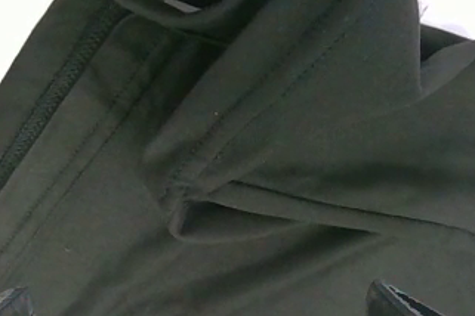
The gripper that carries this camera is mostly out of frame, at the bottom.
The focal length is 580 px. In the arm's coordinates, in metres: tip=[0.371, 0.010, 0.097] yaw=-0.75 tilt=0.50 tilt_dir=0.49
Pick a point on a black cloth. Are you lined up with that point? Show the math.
Black cloth: at (197, 183)
Going straight down, the gripper lands at: (167, 210)
Error right in the image ≈ 0.009 m
Error up in the image ≈ 0.014 m
Image right, in the arm's axes = (cos(yaw), sin(yaw)) = (cos(-0.75), sin(-0.75)) = (0.732, -0.682)
Image up, in the arm's axes = (-sin(yaw), cos(yaw)) = (0.682, 0.732)
Move = error right · image right + error up · image up = 0.009 · (0.732, -0.682) + 0.014 · (0.682, 0.732) = (0.016, 0.004) m
Target = tip + move = (0.371, 0.010) + (0.016, 0.004) = (0.387, 0.014) m
Distance to move = √(0.016² + 0.004²) = 0.016 m
Lined up (within 0.02 m)? 0.016 < 0.02, so yes
